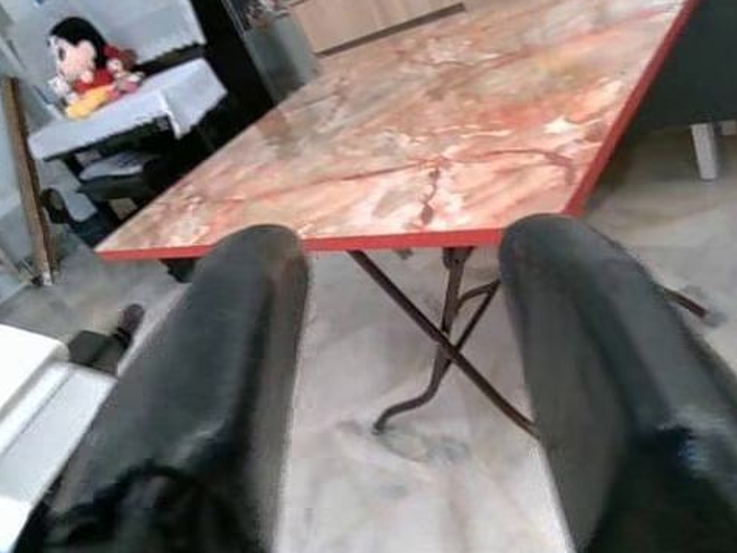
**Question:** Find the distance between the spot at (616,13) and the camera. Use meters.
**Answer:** ~0.953 m

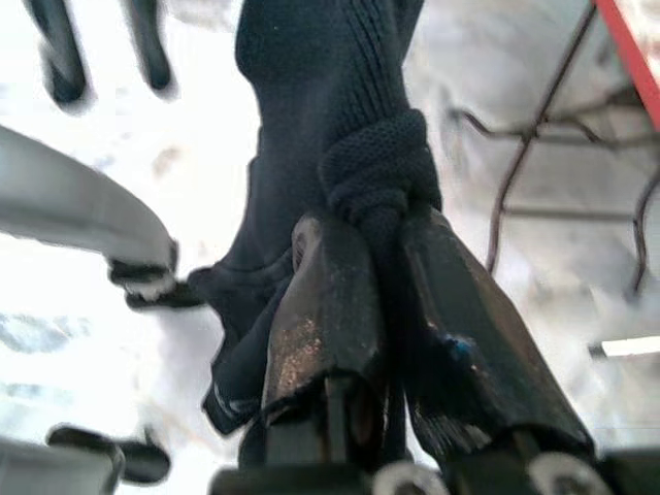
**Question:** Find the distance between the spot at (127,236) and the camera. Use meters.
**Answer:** ~0.490 m

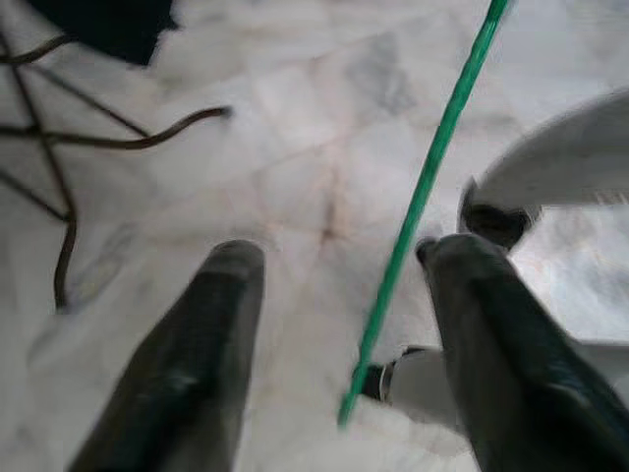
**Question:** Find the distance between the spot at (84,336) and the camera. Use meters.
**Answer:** ~0.888 m

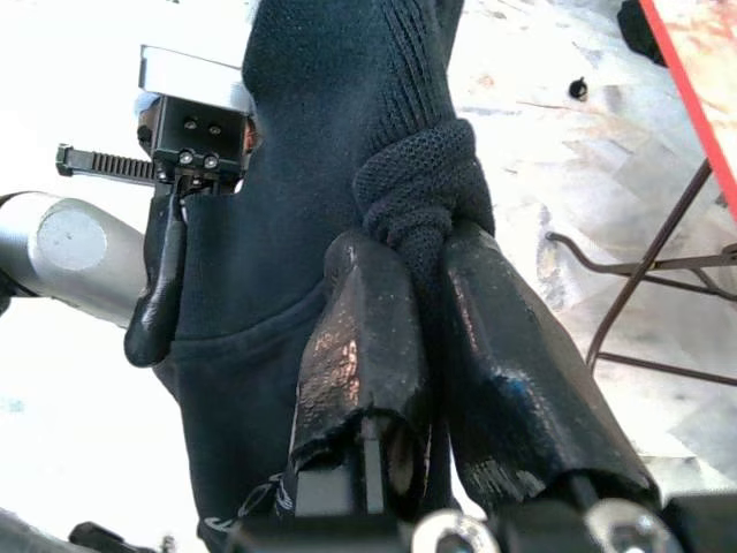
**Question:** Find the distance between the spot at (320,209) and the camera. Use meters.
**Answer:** ~0.123 m

